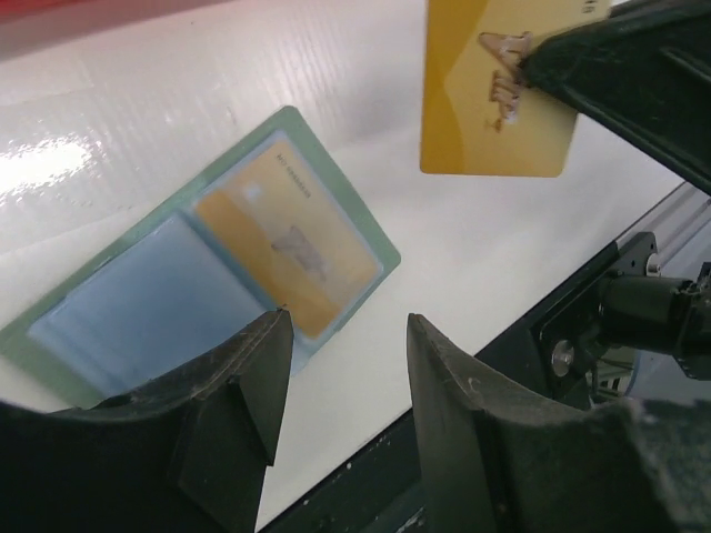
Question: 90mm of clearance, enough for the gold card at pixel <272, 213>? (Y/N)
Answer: Y

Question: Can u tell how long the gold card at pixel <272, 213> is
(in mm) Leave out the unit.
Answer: 88

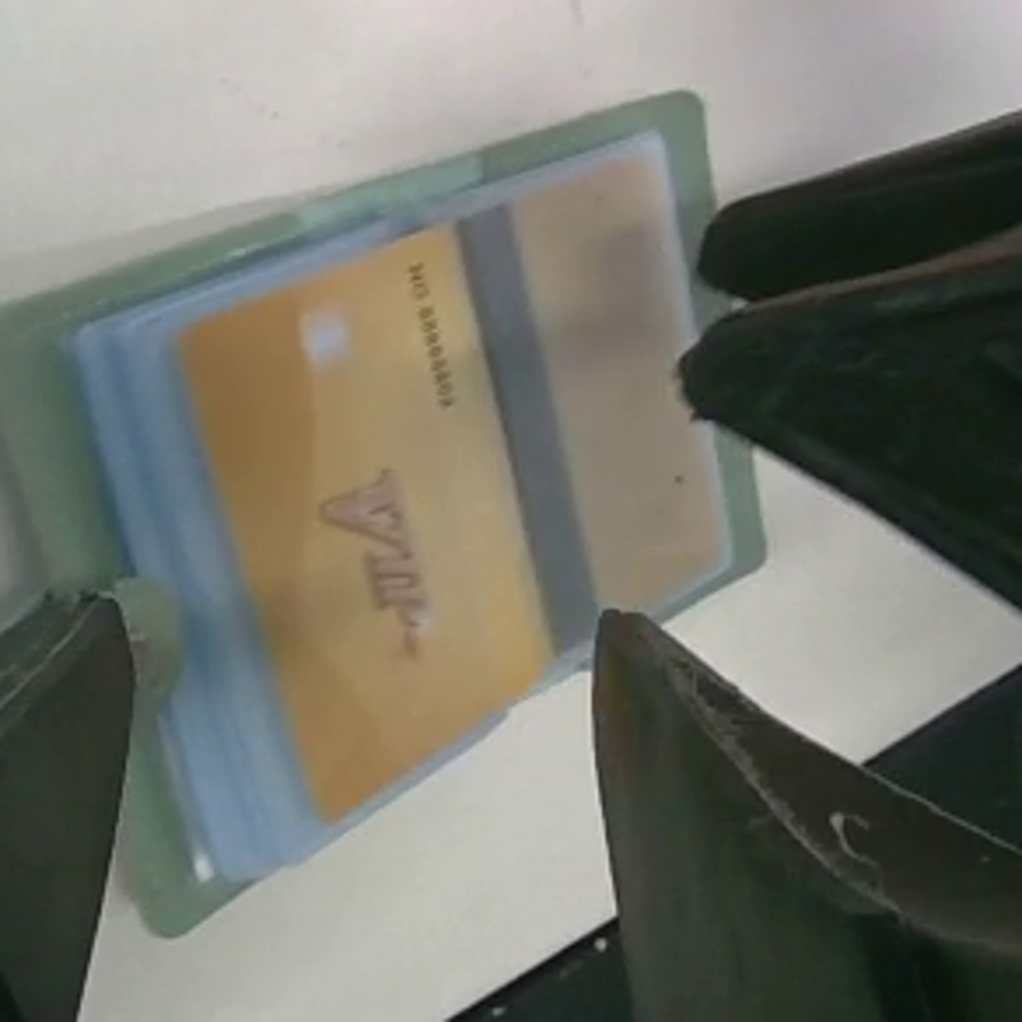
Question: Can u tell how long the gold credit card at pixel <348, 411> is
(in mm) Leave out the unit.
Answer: 85

